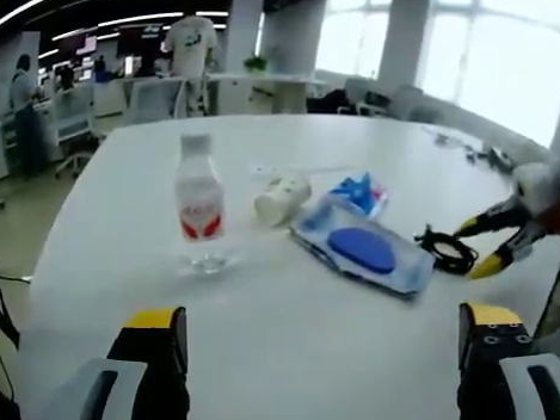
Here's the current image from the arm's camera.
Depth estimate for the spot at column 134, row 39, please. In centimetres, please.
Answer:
221.6 cm
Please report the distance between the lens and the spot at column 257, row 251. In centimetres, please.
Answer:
36.2 cm
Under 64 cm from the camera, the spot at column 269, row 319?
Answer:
Yes
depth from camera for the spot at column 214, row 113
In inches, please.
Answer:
122.0 in
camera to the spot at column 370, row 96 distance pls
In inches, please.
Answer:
100.5 in
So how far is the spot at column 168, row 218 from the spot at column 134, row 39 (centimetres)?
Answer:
320.9 cm
